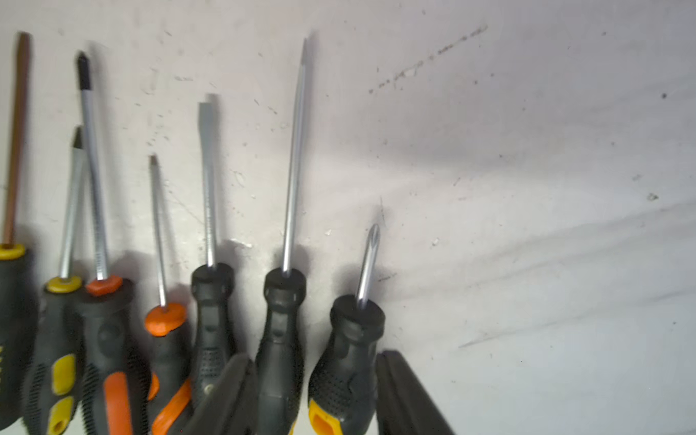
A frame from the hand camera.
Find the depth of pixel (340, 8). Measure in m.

0.138

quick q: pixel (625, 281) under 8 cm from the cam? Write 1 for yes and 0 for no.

0

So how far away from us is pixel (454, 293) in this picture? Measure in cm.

18.4

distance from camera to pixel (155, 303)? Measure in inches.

7.1

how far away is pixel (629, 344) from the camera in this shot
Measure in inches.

7.7

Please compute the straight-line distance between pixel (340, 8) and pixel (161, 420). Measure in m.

0.202

